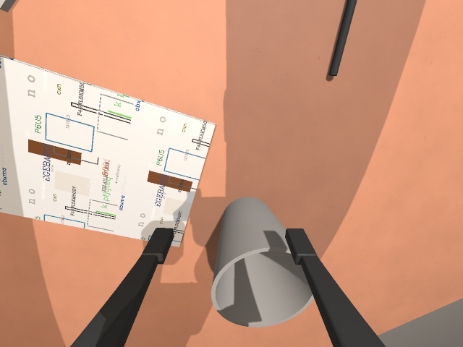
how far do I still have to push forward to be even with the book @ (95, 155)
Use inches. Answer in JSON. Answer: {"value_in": 2.9}
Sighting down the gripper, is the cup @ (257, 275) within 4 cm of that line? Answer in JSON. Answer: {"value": false}
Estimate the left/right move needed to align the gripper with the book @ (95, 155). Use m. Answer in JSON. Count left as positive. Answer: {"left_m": 0.118}
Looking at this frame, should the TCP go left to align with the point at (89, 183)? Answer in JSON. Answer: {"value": true}
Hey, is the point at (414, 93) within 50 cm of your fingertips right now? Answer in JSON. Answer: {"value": true}
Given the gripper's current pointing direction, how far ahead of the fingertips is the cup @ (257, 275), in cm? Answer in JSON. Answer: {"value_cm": 4.4}
